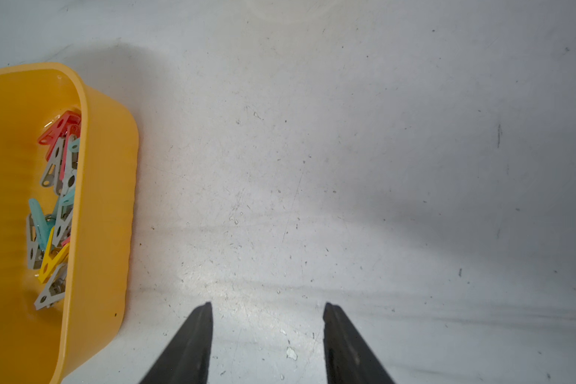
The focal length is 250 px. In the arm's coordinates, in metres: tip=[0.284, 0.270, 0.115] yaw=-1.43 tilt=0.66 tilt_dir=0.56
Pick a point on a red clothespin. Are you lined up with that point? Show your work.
Red clothespin: pixel (69, 118)
Going straight down, the gripper lands at: (310, 266)
Error right in the picture ≈ -0.253 m
Error up in the picture ≈ 0.128 m
Picture right, in the arm's axes = (cos(yaw), sin(yaw)) = (cos(-1.43), sin(-1.43)) = (0.140, -0.990)
Picture up, in the arm's axes = (-sin(yaw), cos(yaw)) = (0.990, 0.140)
Move = error right · picture right + error up · picture up = -0.253 · (0.140, -0.990) + 0.128 · (0.990, 0.140) = (0.091, 0.268) m
Target = tip + move = (0.284, 0.270) + (0.091, 0.268) = (0.375, 0.538) m
Distance to move = √(0.091² + 0.268²) = 0.283 m
Lined up (within 0.02 m)? 0.283 ≥ 0.02, so no
